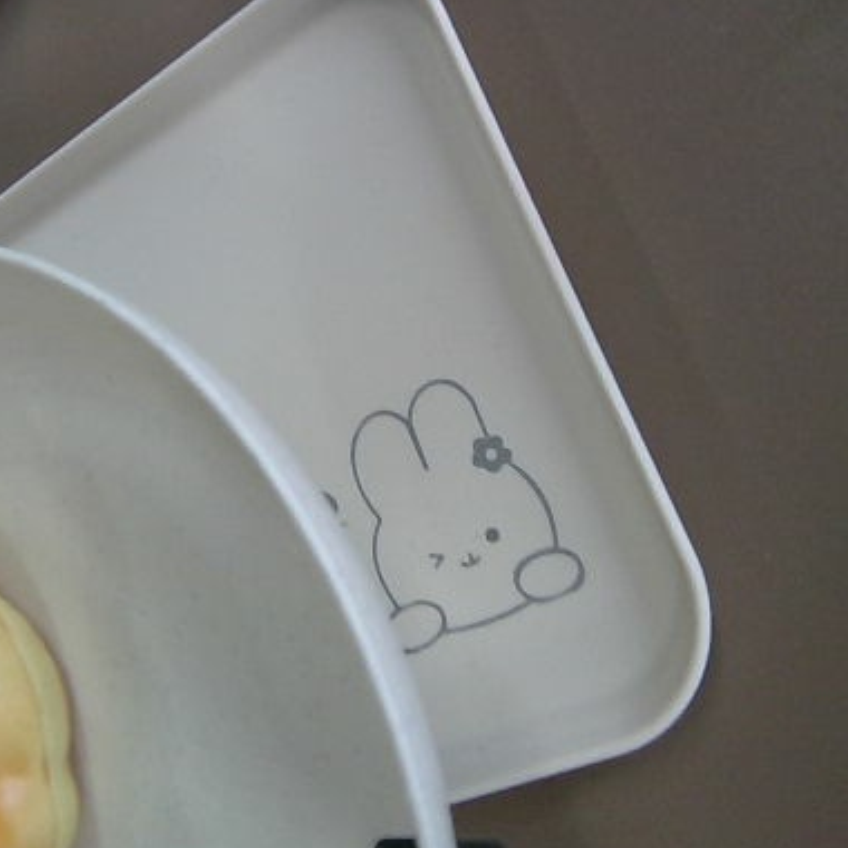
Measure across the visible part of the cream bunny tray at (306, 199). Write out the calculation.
Actual size ≈ 23.2 cm
Opposite edges: (162, 75), (670, 720)
Size in pixels = √((670 − 162)² + (720 − 75)²) = 821 px
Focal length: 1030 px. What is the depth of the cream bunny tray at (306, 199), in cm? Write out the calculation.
Depth = focal length × actual size / size in pixels = 1030 × 23.2 / 821 = 29.1 cm
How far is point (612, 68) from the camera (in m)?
0.26
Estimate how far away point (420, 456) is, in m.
0.28
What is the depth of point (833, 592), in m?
0.23
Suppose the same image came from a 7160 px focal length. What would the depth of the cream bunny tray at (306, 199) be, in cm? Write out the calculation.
Depth = focal length × actual size / size in pixels = 7160 × 23.2 / 821 = 202.3 cm
